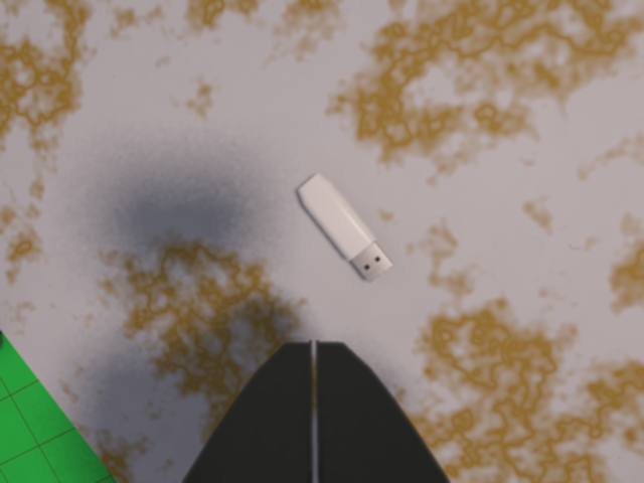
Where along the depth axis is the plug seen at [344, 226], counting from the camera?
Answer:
16.1 cm
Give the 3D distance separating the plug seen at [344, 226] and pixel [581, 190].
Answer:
8.8 cm
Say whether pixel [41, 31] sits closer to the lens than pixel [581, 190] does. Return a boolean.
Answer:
False
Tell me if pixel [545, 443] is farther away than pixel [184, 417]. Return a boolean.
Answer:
False
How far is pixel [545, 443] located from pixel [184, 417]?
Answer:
15.6 cm
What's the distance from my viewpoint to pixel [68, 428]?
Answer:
20.5 cm
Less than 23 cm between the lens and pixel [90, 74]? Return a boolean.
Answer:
True
